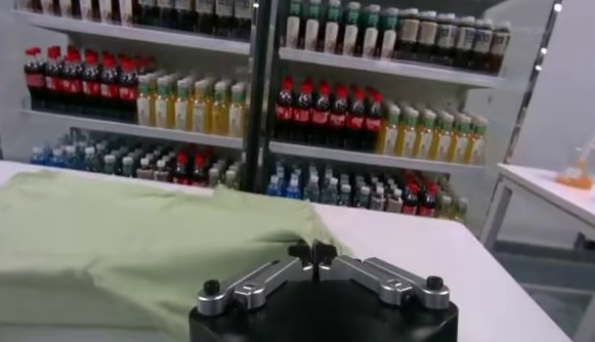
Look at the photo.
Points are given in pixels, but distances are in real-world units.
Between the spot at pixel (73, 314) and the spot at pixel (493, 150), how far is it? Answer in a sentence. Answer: The direct distance between the spot at pixel (493, 150) and the spot at pixel (73, 314) works out to 1.43 meters.
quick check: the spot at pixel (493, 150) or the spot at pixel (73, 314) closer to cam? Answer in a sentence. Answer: For the spot at pixel (493, 150) versus the spot at pixel (73, 314), closer to the camera is the spot at pixel (73, 314).
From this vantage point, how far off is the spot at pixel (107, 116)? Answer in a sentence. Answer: From where the picture was taken, the spot at pixel (107, 116) is about 1.37 meters away.
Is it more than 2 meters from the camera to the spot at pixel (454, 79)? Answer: no
